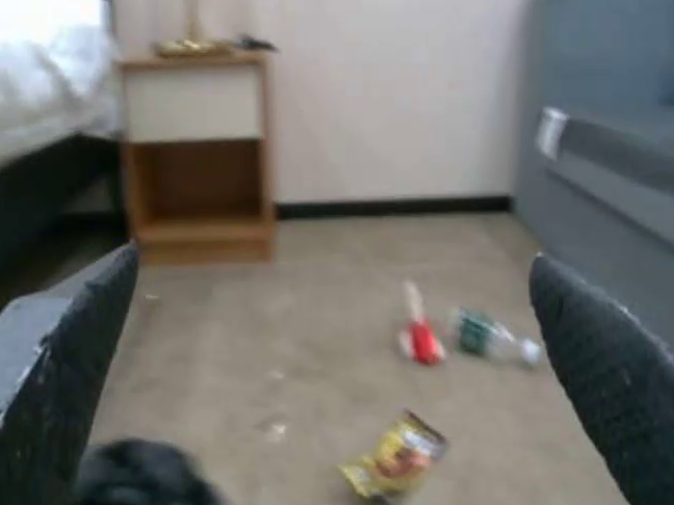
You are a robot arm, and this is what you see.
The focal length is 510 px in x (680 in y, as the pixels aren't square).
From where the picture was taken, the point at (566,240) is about 141.7 cm away.
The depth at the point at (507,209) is 183.7 cm.
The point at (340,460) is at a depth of 81.7 cm.
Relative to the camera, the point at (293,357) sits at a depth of 105.7 cm.
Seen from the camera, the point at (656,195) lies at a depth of 103.0 cm.
